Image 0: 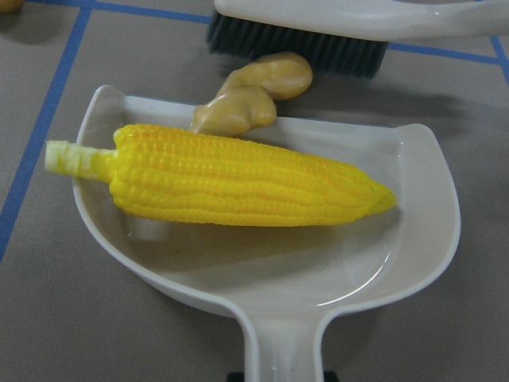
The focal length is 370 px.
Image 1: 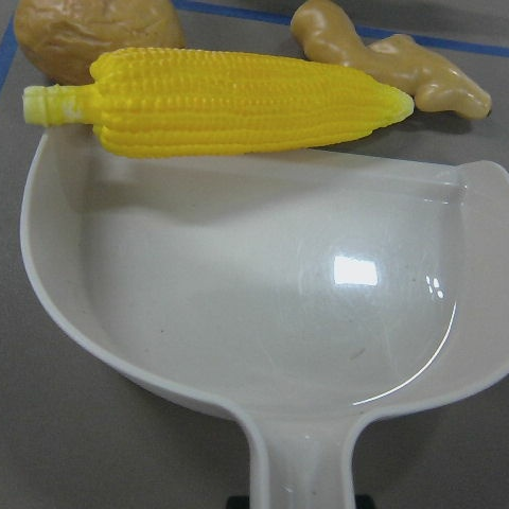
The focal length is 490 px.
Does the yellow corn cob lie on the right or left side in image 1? left
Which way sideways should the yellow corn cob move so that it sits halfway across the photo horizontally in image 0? right
